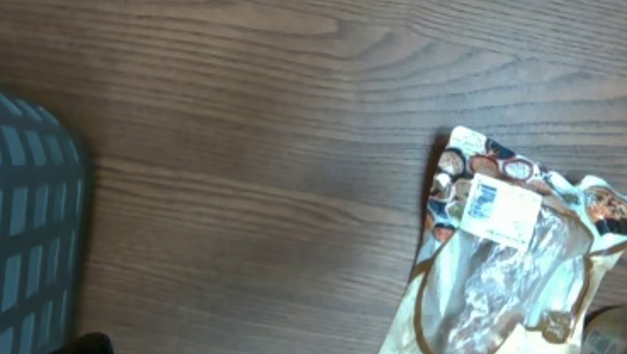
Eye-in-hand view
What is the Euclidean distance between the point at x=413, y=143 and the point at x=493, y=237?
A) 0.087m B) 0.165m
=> A
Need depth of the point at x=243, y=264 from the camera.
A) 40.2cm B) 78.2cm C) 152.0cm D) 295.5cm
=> A
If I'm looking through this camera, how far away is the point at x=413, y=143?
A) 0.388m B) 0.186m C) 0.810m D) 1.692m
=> A
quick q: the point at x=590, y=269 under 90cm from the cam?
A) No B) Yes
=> B
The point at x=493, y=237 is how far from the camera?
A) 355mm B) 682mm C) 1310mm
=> A
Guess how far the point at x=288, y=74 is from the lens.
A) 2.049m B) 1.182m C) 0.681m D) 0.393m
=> D
